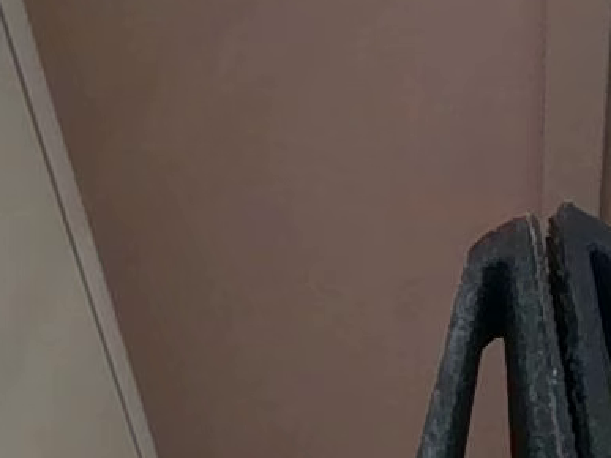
Q: Point 111,239 is how far from the camera? Say it as you would aloud.
A: Sixty-three centimetres.
Q: Which is closer to where the photo was taken from, point 68,417 or point 335,125?
A: Point 68,417.
Q: what is distance of point 209,299 to the camera
Say it as you would aloud.
A: Sixty-five centimetres.
Q: What's the distance between point 111,239 and point 68,417? Say it as you would aloud.
A: Seventeen centimetres.
Q: In terms of distance to the camera, which is greater: point 453,147 or point 142,362?
A: Point 142,362.
Q: How far away does point 138,215 sit from the point where this was shot? Say it as you would aloud.
A: Sixty-two centimetres.
Q: Roughly how far is point 335,125 from point 209,299 in the actual scene? Say it as you would aloud.
A: Fifteen centimetres.
